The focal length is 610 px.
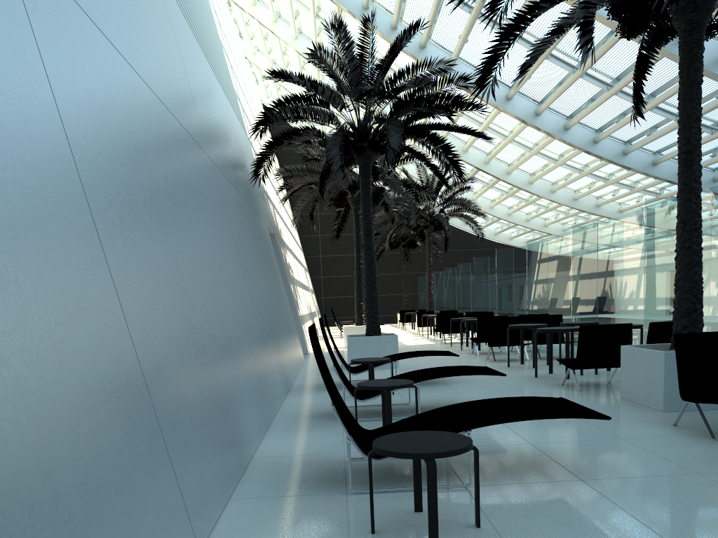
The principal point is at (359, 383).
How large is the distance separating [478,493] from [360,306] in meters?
15.0

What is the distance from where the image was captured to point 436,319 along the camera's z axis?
64.1 ft

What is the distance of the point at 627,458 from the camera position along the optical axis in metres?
4.76

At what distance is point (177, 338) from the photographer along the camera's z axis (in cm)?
397

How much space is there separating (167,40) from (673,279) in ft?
25.0

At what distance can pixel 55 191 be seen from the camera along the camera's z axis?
2668 millimetres

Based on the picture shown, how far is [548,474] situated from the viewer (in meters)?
4.43

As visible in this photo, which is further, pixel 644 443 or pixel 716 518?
pixel 644 443

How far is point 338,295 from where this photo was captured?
36.8 metres

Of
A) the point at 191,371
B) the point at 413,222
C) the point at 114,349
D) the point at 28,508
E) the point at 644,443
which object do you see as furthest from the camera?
the point at 413,222

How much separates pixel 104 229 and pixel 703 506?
3.73 meters

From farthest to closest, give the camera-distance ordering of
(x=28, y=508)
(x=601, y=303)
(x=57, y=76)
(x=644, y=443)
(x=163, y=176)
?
(x=601, y=303) → (x=644, y=443) → (x=163, y=176) → (x=57, y=76) → (x=28, y=508)

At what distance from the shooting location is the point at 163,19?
23.2 feet

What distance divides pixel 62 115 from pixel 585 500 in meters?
3.63

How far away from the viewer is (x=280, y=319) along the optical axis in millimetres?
11286

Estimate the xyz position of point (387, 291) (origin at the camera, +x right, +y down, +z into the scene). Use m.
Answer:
(1.71, -5.53, 36.89)

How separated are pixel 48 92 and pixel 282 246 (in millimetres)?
14893

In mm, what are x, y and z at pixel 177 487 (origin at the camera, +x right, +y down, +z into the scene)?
(-950, 550, 3192)

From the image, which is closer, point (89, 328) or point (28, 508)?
point (28, 508)

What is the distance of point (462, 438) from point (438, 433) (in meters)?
0.19

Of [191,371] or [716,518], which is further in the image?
[191,371]

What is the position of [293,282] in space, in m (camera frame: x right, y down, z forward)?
(-1.96, -2.99, 18.26)

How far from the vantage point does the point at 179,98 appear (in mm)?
6642
